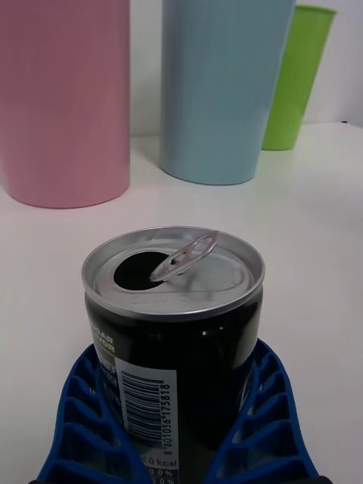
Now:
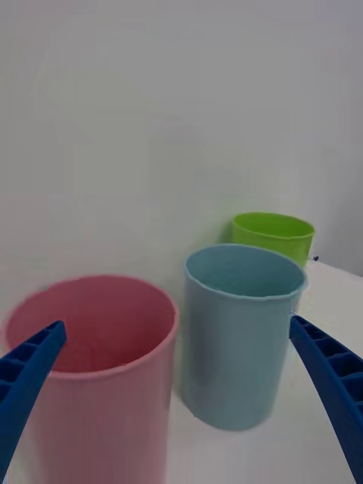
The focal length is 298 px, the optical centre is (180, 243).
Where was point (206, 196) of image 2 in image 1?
out of view
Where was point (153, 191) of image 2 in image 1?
out of view
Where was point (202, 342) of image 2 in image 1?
[175, 64]
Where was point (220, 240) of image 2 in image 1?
hidden
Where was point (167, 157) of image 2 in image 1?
out of view
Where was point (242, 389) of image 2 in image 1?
[215, 123]
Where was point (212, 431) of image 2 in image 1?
[184, 182]
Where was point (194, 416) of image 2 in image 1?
[169, 173]
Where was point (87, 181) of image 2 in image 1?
out of view
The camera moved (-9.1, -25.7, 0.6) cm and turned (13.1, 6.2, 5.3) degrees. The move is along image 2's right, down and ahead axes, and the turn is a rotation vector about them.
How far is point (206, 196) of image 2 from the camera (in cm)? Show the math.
In image 1: out of view, so can't triangulate
Estimated depth: about 57.1 cm
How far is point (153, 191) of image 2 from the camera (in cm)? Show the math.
In image 1: out of view, so can't triangulate
Estimated depth: about 49.2 cm
